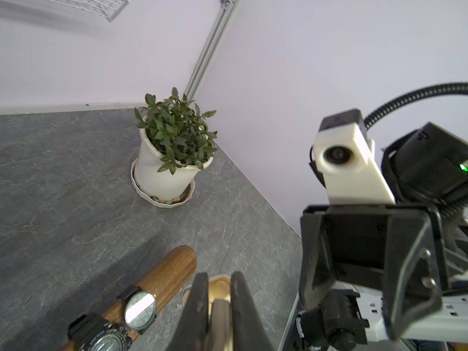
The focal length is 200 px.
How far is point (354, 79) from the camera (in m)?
0.54
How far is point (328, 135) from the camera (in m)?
0.15
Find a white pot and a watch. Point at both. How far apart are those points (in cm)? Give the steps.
White pot: pixel (165, 185), depth ≈ 43.3 cm
Watch: pixel (95, 334), depth ≈ 21.0 cm
Gap in the image plane ≈ 13.6 cm
Depth gap = 43.3 - 21.0 = 22.3 cm
Total distance = √(gap in the image plane² + depth gap²) = √(13.6² + 22.3²) = 26.1 cm
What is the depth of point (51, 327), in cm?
26.8
